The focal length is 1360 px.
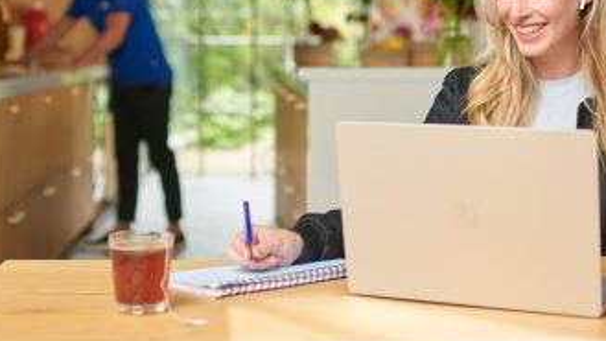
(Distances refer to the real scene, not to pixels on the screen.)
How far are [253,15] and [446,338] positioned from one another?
28.9 ft

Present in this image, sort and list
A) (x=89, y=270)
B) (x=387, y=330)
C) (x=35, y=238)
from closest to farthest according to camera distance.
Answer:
(x=387, y=330), (x=89, y=270), (x=35, y=238)

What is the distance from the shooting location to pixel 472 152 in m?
1.51

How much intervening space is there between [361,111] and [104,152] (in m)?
3.94

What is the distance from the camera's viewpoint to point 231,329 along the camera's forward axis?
4.91 feet

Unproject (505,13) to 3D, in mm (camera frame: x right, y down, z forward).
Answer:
(319, -247, 2143)

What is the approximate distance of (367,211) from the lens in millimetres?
1604

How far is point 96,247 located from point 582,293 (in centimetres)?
503

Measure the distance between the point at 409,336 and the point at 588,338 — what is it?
0.62 ft

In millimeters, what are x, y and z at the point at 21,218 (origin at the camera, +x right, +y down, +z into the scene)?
(-958, 163, 4603)

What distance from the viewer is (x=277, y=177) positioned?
7134mm

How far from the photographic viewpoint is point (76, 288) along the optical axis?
1721 mm

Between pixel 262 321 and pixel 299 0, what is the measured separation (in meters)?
8.88

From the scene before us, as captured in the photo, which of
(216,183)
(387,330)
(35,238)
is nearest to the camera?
(387,330)

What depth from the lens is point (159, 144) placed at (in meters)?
6.22

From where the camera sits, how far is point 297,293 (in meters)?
1.70

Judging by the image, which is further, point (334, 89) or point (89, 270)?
point (334, 89)

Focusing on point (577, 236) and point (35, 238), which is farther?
point (35, 238)

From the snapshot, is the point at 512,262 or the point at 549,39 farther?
the point at 549,39

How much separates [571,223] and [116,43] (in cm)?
478

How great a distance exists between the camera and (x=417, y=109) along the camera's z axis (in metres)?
4.25

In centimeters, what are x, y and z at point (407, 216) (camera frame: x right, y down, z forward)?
(12, 5, 158)

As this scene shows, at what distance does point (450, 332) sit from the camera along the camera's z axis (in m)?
1.47
